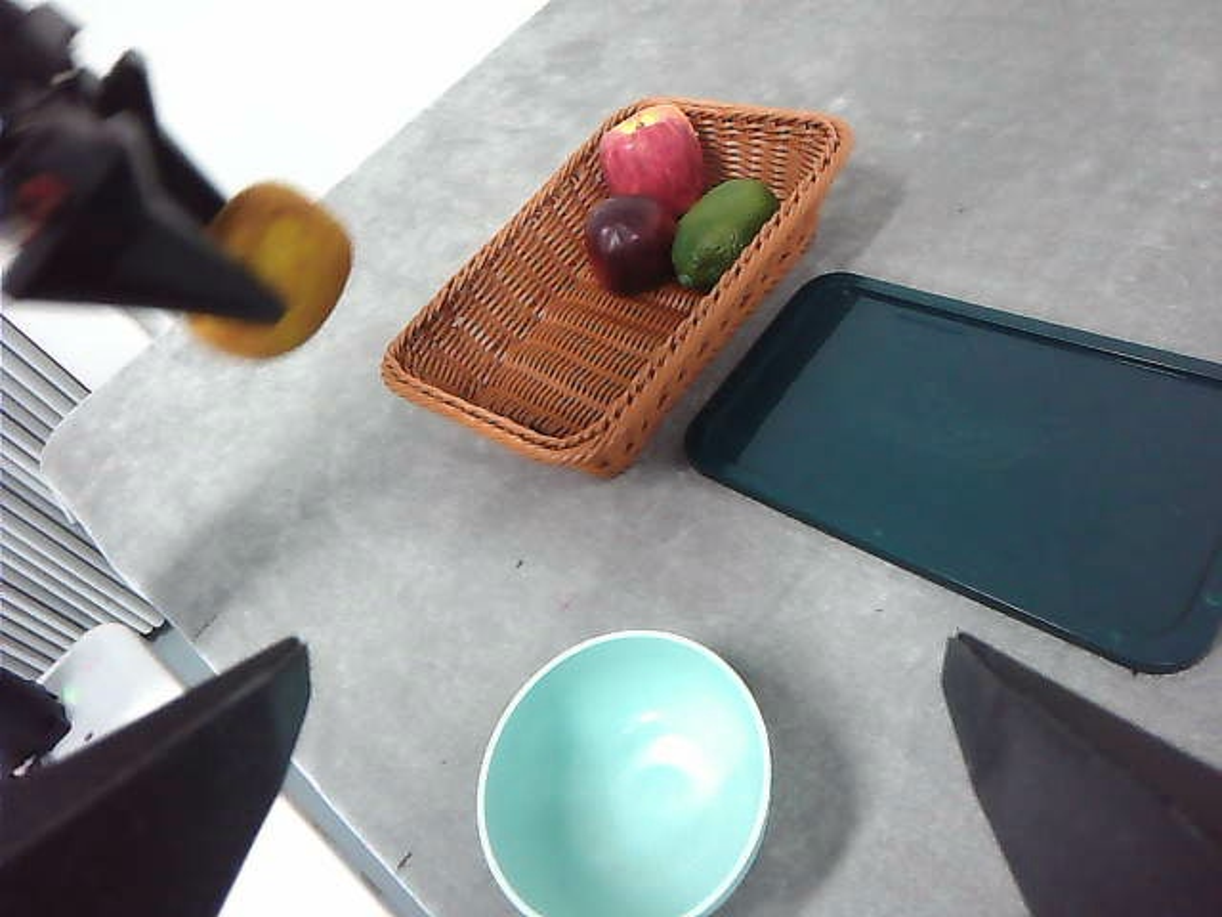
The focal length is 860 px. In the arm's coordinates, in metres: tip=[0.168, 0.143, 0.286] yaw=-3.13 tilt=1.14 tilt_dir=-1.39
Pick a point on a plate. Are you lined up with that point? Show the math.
Plate: at (974, 449)
Spot straight below the gripper: below the picture
Offset right in the picture ~ 0.092 m
Offset up in the picture ~ 0.232 m
Picture right, in the arm's axes = (cos(yaw), sin(yaw)) = (cos(-3.13), sin(-3.13)) = (-1.000, -0.012)
Picture up, in the arm's axes = (-sin(yaw), cos(yaw)) = (0.012, -1.000)
Move = offset right * picture right + offset up * picture up = 0.092 * (-1.000, -0.012) + 0.232 * (0.012, -1.000) = (-0.089, -0.233) m
New position = tip + move = (0.168, 0.143) + (-0.089, -0.233) = (0.079, -0.090) m
Length of the move = sqrt((-0.089)**2 + (-0.233)**2) = 0.249 m
Lined up (within 0.02 m)? 0.249 >= 0.02, so no
